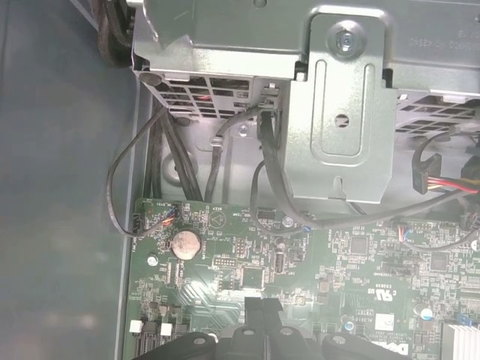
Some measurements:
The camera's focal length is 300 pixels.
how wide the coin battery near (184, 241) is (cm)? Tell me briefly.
Just about 2.2 cm.

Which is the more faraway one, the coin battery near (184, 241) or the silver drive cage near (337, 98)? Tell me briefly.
The coin battery is the farther one.

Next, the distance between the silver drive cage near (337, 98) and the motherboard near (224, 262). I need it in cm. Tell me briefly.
About 13.5 cm, straight-line.

